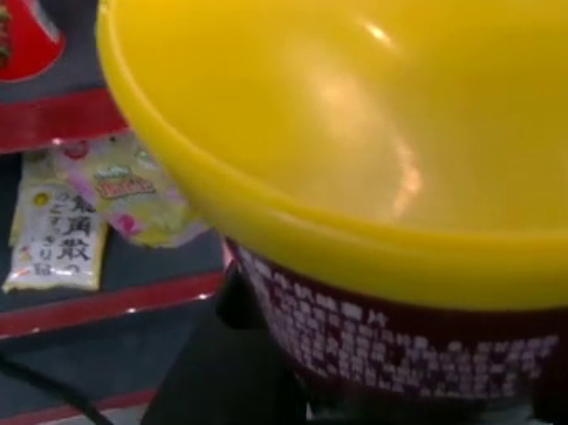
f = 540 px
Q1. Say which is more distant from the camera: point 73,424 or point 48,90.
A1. point 73,424

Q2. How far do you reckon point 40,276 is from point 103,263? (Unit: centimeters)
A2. about 8.1 cm

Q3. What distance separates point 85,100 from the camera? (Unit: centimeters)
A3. about 45.0 cm

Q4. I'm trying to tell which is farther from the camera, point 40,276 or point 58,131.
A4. point 40,276

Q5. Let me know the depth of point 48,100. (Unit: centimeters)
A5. about 45.1 cm

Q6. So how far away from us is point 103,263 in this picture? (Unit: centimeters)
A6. about 84.5 cm

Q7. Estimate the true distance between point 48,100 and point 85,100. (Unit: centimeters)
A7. about 2.7 cm

